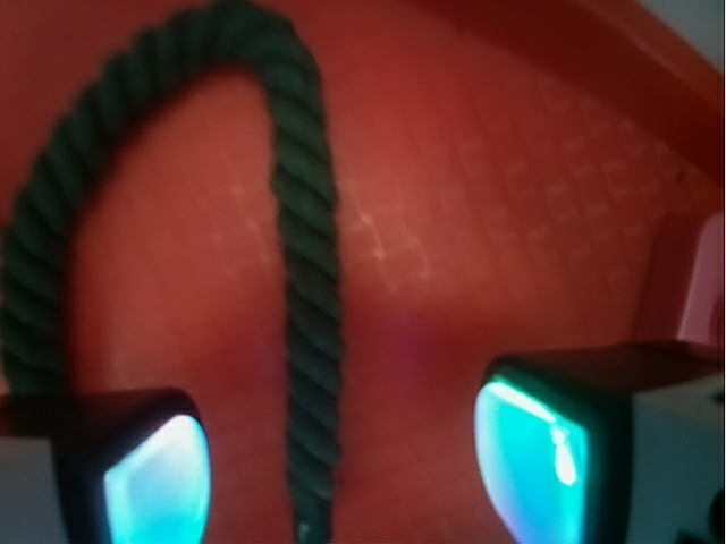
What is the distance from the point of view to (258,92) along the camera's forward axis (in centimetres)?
8.1

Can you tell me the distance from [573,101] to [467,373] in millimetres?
70

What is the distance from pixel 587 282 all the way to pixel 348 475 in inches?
2.90

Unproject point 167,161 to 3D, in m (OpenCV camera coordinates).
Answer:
(-0.039, -0.026, 0.082)

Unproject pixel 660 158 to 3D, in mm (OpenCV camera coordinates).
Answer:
(79, -30, 87)

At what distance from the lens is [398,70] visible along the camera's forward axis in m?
0.083

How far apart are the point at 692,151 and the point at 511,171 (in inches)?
1.99

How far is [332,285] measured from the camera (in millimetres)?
77

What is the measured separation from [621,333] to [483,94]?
67 mm

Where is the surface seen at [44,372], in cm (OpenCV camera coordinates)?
(-6.4, 2.0, 7.5)

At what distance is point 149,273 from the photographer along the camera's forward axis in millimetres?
83

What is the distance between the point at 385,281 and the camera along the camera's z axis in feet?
0.281

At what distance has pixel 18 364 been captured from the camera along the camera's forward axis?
73 mm

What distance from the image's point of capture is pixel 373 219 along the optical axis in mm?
85

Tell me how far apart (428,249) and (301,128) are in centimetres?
3.8

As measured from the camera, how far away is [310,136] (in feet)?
0.243

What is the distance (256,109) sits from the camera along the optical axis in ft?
0.268

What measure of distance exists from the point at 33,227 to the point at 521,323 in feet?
0.361
